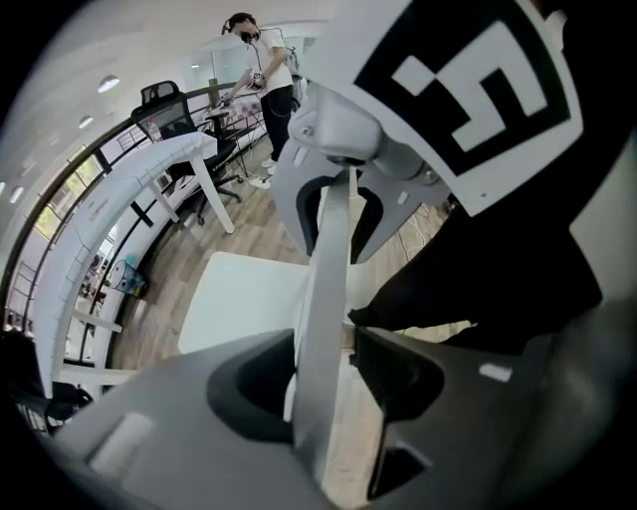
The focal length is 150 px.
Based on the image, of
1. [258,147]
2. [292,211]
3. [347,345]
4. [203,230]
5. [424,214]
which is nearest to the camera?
[292,211]

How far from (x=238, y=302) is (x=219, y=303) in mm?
67

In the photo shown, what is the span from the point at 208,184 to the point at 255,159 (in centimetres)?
125.0

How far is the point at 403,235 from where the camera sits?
1.186 m

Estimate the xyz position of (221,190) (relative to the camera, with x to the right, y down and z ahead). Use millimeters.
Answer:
(-896, -573, 1134)

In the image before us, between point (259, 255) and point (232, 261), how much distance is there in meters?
0.495

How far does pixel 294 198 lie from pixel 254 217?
46.94 inches

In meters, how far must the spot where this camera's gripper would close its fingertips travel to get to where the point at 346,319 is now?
0.786

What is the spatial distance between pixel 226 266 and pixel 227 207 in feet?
3.204

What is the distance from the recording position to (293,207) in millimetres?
117

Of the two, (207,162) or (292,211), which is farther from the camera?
(207,162)

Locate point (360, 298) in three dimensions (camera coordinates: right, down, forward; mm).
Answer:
(246, 276, 915)

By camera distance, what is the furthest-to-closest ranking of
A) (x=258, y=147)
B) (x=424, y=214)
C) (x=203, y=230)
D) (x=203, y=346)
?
(x=258, y=147), (x=424, y=214), (x=203, y=230), (x=203, y=346)

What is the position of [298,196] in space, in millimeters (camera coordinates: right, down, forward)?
(-18, -45, 111)

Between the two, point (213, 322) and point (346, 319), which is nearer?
point (213, 322)

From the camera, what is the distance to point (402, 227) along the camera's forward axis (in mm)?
1228

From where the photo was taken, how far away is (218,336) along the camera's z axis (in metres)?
0.371

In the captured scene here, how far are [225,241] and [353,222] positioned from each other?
100.7cm

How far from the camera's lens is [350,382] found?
666mm

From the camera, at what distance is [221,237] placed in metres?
1.023

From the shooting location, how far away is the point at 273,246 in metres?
1.033

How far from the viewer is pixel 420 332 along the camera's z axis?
86.1 cm

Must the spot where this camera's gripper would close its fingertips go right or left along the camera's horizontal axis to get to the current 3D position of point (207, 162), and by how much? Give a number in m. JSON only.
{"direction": "left", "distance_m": 0.820}

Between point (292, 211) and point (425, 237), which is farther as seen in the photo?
point (425, 237)

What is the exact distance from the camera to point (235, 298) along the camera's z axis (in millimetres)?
440

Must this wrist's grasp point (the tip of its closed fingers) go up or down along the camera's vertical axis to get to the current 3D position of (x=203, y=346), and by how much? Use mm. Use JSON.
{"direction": "down", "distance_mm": 226}

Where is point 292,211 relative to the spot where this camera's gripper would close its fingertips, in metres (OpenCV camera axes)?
(-0.032, -0.089, 0.009)
